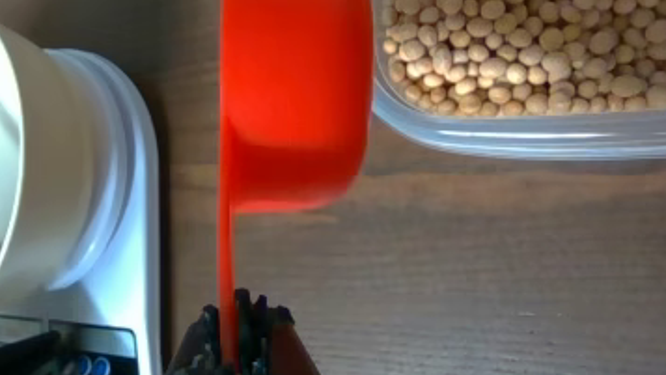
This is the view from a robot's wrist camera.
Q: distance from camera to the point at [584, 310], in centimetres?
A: 25.0 centimetres.
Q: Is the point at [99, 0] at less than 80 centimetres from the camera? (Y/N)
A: Y.
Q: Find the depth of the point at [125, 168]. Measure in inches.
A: 12.0 inches.
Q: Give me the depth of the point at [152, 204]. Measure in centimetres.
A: 31.4 centimetres.
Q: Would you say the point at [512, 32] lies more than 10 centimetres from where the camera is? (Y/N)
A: Y.
